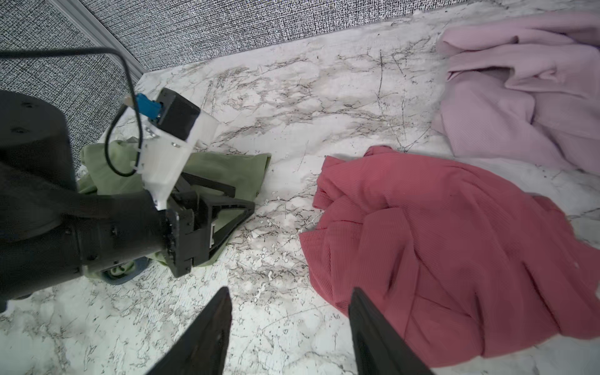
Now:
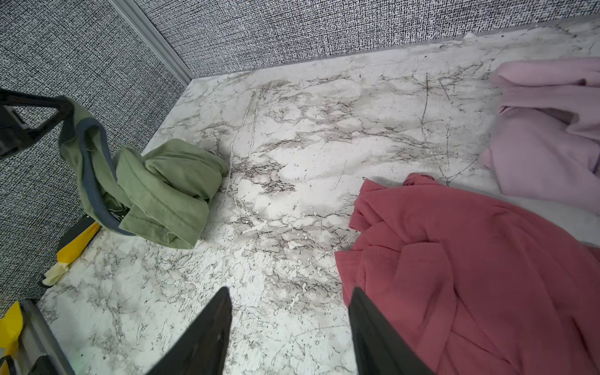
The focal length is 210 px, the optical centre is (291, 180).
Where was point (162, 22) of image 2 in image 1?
[101, 8]
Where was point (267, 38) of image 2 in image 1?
[221, 24]
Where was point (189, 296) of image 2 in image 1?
[145, 305]
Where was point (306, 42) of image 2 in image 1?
[262, 27]
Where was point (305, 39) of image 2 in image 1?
[261, 24]
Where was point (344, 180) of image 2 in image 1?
[307, 160]
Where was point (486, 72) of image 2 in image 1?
[434, 45]
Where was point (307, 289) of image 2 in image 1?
[274, 277]
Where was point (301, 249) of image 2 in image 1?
[265, 236]
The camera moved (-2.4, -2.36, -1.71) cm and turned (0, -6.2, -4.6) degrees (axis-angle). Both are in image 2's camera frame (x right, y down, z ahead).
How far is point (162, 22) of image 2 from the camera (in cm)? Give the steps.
In image 1: (101, 8)
Lens distortion: small, but non-square pixels can throw off triangulation
Depth ≈ 63.1 cm
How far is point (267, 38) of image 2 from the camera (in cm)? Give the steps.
In image 1: (221, 24)
Lens distortion: small, but non-square pixels can throw off triangulation
Depth ≈ 55.0 cm
